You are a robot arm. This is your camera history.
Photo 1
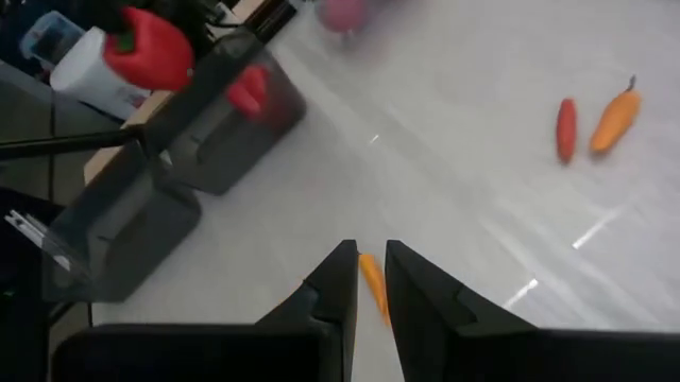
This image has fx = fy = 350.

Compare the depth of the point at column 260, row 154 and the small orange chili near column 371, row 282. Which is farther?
The point at column 260, row 154
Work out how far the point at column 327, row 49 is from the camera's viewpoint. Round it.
0.48 m
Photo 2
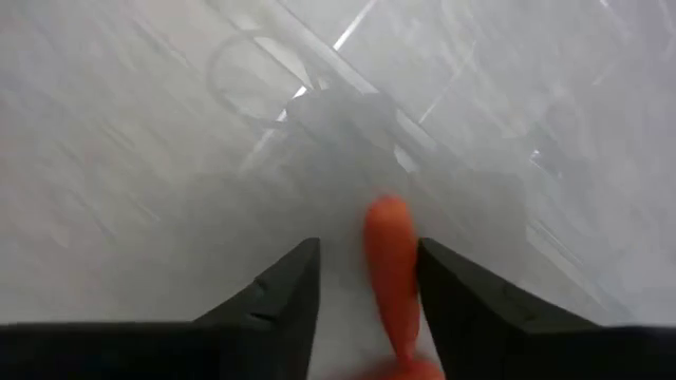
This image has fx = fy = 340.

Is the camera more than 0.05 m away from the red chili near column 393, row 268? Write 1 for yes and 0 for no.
1
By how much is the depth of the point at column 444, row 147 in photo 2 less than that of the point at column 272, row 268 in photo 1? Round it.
0.27 m
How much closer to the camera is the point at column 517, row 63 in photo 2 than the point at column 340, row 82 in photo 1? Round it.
0.34 m
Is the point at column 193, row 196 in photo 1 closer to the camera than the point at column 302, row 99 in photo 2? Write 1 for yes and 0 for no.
0
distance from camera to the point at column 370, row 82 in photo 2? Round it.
0.10 m
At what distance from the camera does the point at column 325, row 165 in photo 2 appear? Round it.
0.10 m
